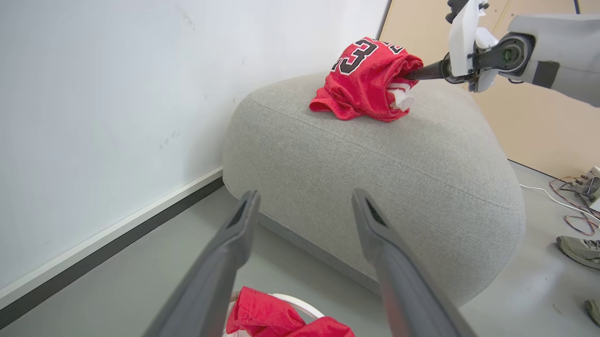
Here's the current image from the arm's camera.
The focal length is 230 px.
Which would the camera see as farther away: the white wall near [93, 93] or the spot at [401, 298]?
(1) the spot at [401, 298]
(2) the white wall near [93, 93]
2
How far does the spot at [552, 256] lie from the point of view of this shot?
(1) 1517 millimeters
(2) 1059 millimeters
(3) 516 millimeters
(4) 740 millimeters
4
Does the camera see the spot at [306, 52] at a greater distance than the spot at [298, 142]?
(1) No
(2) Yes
2
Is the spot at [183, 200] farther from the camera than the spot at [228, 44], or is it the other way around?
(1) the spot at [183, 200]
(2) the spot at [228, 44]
1
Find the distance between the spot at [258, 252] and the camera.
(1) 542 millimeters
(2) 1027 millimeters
1
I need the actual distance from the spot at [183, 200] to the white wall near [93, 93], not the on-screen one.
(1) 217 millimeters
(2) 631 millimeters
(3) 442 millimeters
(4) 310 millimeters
4
